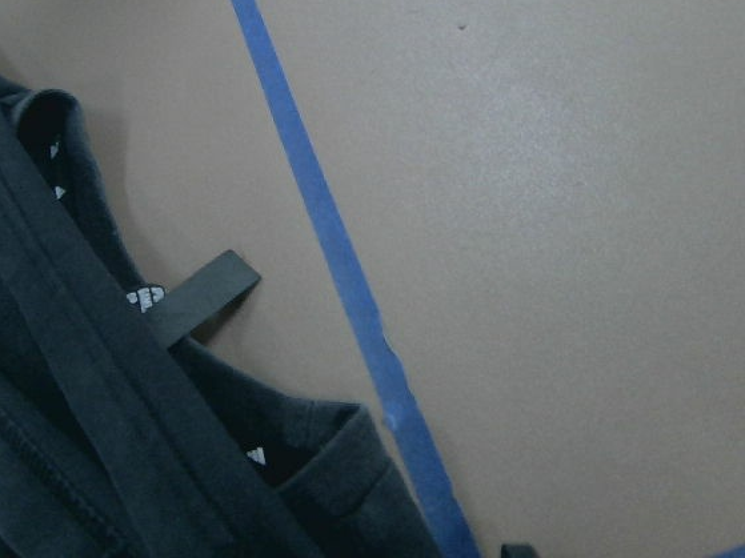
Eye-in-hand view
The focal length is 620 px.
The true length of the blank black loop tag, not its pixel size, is 37 mm.
